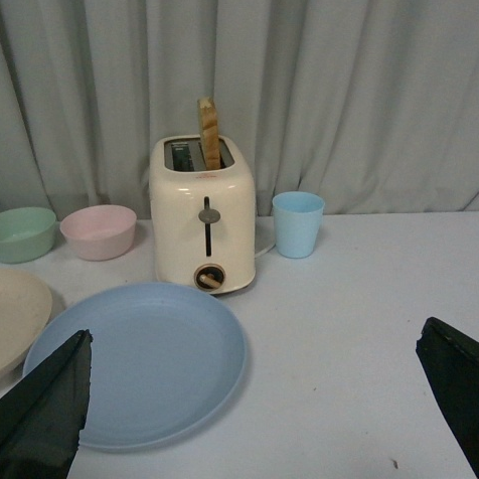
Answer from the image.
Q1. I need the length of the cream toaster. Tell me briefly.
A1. About 183 millimeters.

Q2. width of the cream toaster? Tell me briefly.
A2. About 127 millimeters across.

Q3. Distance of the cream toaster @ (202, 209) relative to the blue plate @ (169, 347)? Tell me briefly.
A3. I'd say 161 millimeters.

